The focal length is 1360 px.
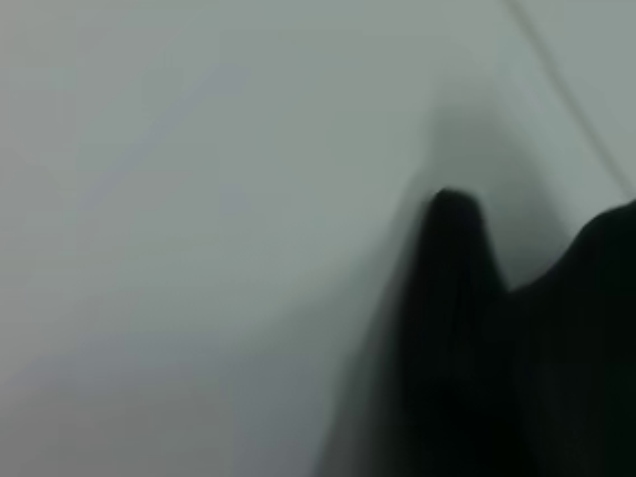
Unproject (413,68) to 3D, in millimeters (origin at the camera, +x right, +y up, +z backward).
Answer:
(23, 42, -334)

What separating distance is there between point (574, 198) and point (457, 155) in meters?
0.066

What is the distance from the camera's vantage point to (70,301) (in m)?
0.213

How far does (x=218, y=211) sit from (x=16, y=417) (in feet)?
0.217

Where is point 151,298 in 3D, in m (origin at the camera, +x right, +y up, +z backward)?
(-0.028, -0.010, -0.228)

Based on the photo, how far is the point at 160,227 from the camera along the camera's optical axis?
0.236 metres

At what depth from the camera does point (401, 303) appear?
295mm

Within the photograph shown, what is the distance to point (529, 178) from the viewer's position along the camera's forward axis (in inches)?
14.60

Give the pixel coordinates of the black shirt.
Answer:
(587,442)

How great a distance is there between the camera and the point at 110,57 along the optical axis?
0.240 meters

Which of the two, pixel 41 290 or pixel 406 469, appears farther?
pixel 406 469

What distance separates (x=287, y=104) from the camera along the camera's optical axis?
0.282m

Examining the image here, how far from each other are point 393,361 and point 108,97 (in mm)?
87

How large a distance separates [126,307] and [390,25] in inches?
5.32

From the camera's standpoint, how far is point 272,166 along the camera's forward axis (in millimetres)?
270

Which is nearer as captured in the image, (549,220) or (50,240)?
(50,240)

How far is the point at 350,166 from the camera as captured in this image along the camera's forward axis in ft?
0.968
